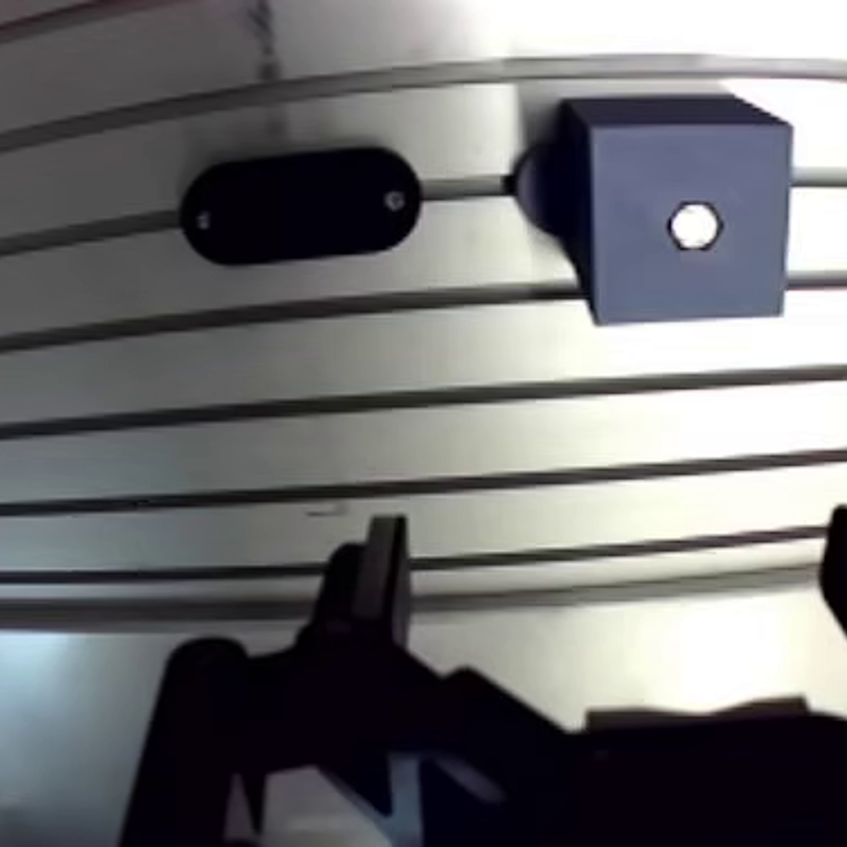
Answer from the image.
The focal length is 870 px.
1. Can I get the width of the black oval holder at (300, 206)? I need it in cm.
4.7 cm
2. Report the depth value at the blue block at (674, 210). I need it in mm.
292 mm
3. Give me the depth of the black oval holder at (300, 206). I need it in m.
0.348 m
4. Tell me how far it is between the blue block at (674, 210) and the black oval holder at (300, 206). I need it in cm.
15.4 cm
